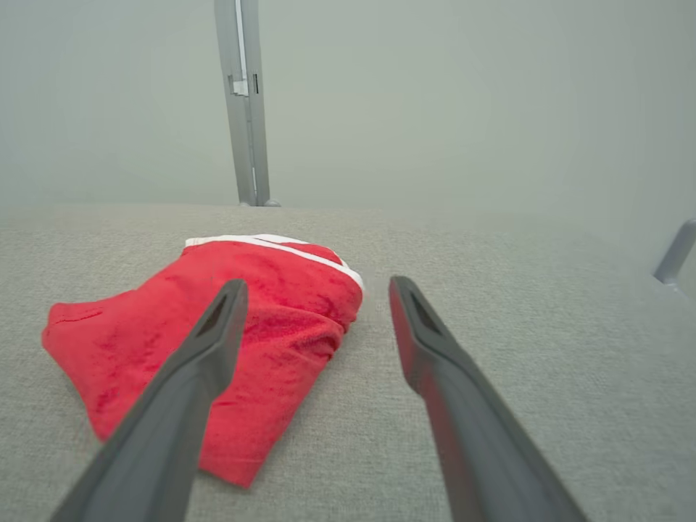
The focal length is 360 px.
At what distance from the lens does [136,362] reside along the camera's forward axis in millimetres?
195

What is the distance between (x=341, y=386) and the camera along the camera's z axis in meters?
0.231

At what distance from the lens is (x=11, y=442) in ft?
0.583

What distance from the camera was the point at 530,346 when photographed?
278 millimetres

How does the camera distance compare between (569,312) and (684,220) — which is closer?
(569,312)

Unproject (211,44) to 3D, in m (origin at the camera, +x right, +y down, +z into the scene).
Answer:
(-0.255, -0.407, 0.635)

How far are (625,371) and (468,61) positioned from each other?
1.983 ft

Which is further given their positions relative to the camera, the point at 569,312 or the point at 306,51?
the point at 306,51

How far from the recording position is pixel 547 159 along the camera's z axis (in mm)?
778

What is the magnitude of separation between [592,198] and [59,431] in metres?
0.974

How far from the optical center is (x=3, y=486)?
16.2 centimetres

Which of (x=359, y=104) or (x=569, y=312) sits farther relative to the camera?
(x=359, y=104)

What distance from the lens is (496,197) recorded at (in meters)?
0.820

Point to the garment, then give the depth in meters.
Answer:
(160,329), 0.210 meters

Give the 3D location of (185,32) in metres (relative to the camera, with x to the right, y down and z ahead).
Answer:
(-0.299, -0.425, 0.621)

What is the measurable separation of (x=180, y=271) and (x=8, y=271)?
21.9 cm

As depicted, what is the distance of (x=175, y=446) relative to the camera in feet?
0.192

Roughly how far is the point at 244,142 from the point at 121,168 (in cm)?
29.4
